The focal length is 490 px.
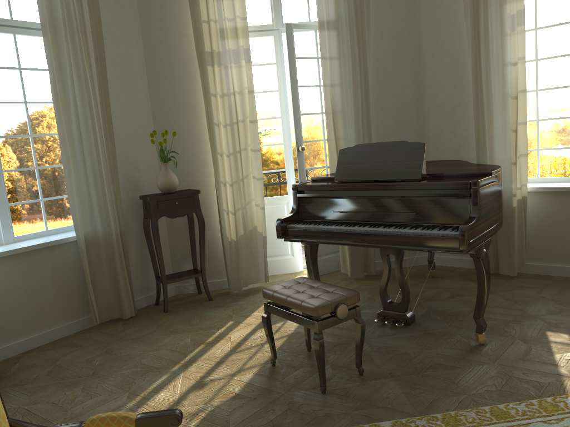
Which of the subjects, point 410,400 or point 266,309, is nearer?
point 410,400

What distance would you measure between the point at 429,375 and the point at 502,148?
251cm

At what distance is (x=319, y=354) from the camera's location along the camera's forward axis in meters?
2.89

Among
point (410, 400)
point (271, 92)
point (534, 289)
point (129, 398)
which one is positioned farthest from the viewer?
point (271, 92)

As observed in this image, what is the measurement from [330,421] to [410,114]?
3587mm

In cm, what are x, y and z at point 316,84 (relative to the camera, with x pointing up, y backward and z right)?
(138, -529, 34)

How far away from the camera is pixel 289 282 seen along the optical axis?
3.35 m

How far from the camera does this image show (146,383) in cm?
331

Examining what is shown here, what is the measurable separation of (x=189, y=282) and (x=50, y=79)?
239cm

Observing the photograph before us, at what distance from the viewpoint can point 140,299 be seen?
492cm

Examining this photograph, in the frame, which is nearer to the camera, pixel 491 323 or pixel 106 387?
pixel 106 387

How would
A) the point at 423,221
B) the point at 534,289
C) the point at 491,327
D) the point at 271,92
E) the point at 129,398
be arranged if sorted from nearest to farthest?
1. the point at 129,398
2. the point at 423,221
3. the point at 491,327
4. the point at 534,289
5. the point at 271,92

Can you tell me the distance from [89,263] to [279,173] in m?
2.22

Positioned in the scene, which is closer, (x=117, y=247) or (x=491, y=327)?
(x=491, y=327)

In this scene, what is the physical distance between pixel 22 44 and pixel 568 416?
485 centimetres

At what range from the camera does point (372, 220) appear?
3.63 meters

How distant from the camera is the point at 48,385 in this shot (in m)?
3.41

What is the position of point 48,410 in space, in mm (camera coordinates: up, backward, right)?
(-1226, -3076, -1476)

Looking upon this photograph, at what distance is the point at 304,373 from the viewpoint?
324cm

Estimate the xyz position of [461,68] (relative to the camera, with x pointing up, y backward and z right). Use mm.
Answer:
(1452, -4945, 1770)

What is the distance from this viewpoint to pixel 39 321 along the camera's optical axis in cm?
417

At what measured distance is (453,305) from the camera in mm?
4196

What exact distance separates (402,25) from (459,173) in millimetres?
2389
